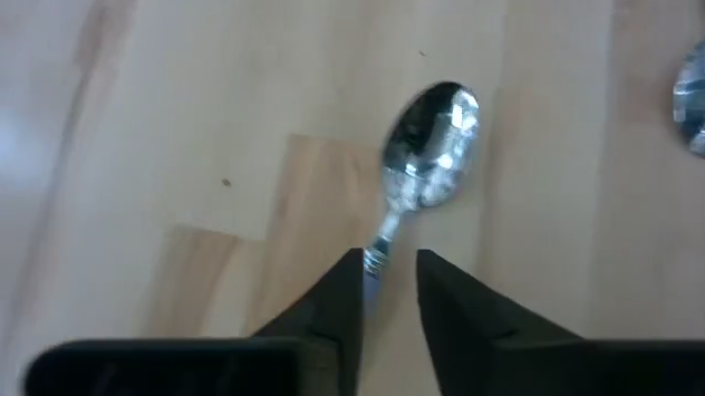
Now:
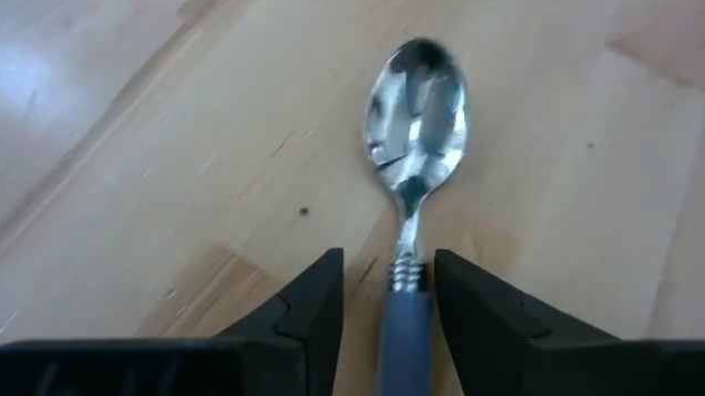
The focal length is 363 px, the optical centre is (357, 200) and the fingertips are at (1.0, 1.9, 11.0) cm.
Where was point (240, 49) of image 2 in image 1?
[135, 75]
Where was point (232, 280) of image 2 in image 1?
[196, 245]
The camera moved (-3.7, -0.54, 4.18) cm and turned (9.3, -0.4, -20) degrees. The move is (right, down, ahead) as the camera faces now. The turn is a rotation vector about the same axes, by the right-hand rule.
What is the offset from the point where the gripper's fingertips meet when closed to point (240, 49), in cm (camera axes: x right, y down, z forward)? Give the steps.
Match in image 1: (135, 75)
Lens distortion: small
Corrected for the turn = (135, 75) rotated by (-9.3, 0.4, 20) degrees = (194, 74)
Shift in x = 194 - 240 = -46 px
Pixels from centre = 194 - 357 = -163 px
Depth = (focal length * move right - pixels from centre * move ahead) / shift = (363 * (-3.7) - (-163) * 4.18) / (-46) = (-1343.1 - (-681.34)) / (-46) = -661.76 / (-46) = 14.4 cm
Right of the camera = (x - centre x) * depth / focal length = (240 - 357) * 14.4 / 363 = -4.6 cm
Down from the camera = (y - centre y) * depth / focal length = (49 - 200) * 14.4 / 363 = -6.0 cm
From the fingertips = (right, down, depth) - fingertips = (-4.6, -6.0, 14.4) - (1.0, 1.9, 11.0) = (-5.6, -7.9, 3.4) cm
Between the fingers? no
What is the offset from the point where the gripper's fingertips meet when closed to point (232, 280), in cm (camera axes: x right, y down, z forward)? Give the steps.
Match in image 1: (196, 245)
Lens distortion: small
Corrected for the turn = (196, 245) rotated by (-9.3, 0.4, 20) degrees = (180, 246)
Shift in x = 180 - 232 = -52 px
Pixels from centre = 180 - 357 = -177 px
Depth = (focal length * move right - pixels from centre * move ahead) / shift = (363 * (-3.7) - (-177) * 4.18) / (-52) = (-1343.1 - (-739.86)) / (-52) = -603.24 / (-52) = 11.6 cm
Right of the camera = (x - centre x) * depth / focal length = (232 - 357) * 11.6 / 363 = -4.0 cm
Down from the camera = (y - centre y) * depth / focal length = (280 - 200) * 11.6 / 363 = 2.6 cm
From the fingertips = (right, down, depth) - fingertips = (-4.0, 2.6, 11.6) - (1.0, 1.9, 11.0) = (-5.0, 0.7, 0.6) cm
Between the fingers? no
